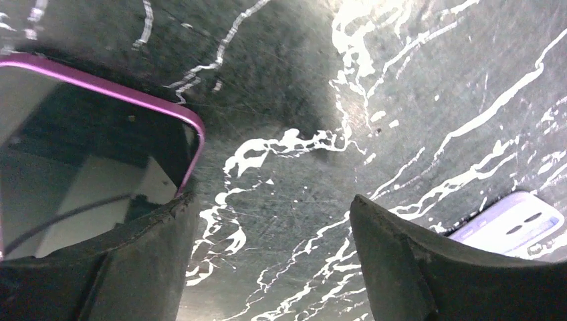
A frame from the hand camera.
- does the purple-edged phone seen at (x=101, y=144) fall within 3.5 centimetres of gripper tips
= No
